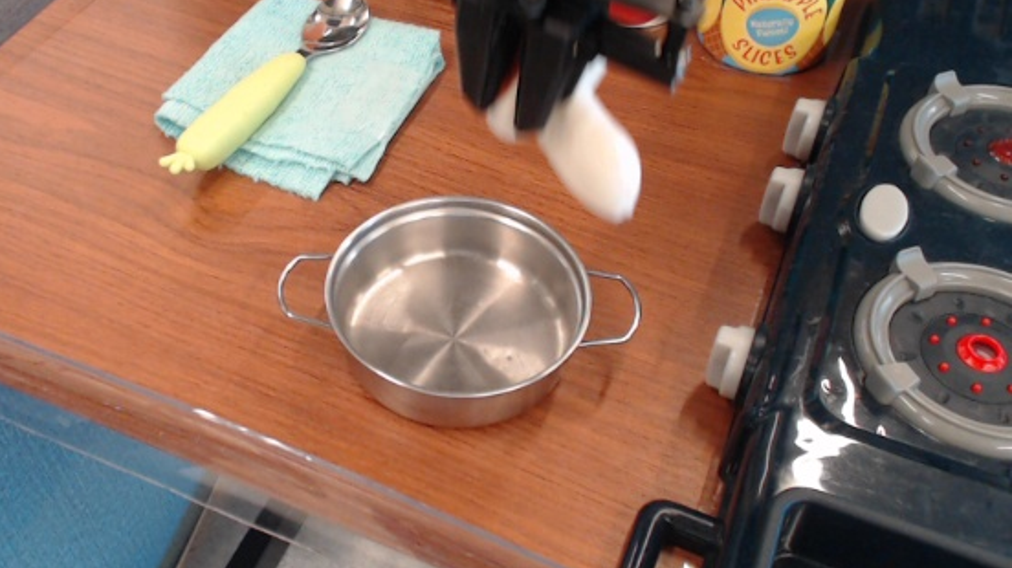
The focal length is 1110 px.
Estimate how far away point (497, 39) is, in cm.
36.8
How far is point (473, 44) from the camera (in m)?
0.36
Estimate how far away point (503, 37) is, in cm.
37.2
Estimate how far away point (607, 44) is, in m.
0.34
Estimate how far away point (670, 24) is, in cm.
33.0
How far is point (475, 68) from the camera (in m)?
0.37
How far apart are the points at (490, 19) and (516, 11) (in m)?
0.009
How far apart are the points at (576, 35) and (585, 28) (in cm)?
0.4
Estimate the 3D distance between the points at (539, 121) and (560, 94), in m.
0.02
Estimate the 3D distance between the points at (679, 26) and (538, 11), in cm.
4.6
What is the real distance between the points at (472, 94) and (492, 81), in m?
0.009
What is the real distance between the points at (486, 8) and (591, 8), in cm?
3.3
